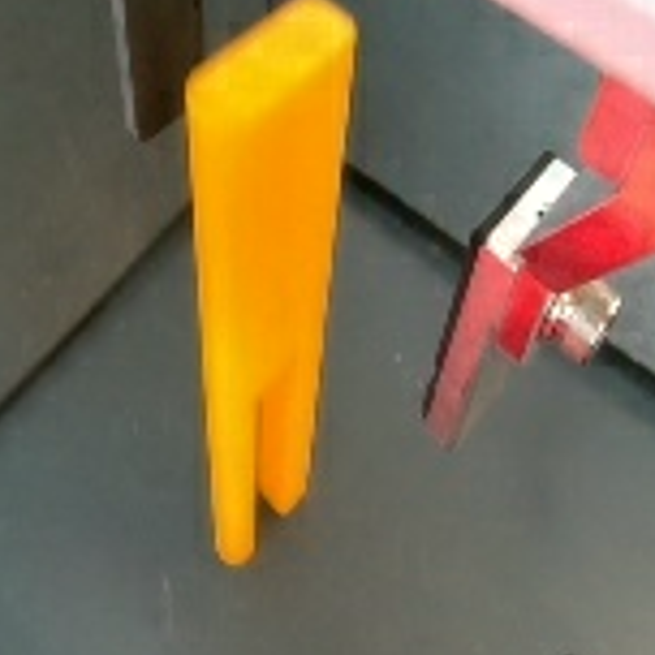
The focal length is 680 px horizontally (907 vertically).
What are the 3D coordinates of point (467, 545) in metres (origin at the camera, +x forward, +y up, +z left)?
(0.259, -0.062, -0.052)

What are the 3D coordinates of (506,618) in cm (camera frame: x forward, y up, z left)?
(24.6, -7.8, -6.3)

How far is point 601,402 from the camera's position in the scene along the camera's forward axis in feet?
0.97

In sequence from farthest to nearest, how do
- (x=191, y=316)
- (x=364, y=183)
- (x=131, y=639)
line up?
(x=364, y=183) → (x=191, y=316) → (x=131, y=639)

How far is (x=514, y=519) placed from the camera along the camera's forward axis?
10.46 inches

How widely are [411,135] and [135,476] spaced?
0.572ft

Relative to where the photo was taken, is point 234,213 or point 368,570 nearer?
point 234,213

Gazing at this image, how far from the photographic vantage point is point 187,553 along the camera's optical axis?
0.24 metres

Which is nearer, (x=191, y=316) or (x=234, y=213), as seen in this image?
(x=234, y=213)

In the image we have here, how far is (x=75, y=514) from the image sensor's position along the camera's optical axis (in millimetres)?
246

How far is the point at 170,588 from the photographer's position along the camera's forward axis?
237 millimetres

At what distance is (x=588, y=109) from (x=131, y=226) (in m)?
0.20

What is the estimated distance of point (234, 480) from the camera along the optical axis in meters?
0.21

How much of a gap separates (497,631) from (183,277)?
17.3 cm

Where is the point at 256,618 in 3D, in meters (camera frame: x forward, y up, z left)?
(0.236, -0.078, 0.025)

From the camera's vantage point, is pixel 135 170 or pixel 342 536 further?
pixel 135 170

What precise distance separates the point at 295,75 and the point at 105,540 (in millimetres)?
163

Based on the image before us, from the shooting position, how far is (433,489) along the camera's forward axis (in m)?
0.27

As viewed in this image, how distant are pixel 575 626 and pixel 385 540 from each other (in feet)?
0.23

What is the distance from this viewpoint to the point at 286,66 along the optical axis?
136 millimetres

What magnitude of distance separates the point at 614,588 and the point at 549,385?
69 mm

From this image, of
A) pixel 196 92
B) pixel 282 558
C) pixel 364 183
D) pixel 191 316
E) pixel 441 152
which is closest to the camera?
pixel 196 92

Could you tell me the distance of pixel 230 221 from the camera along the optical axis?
143mm
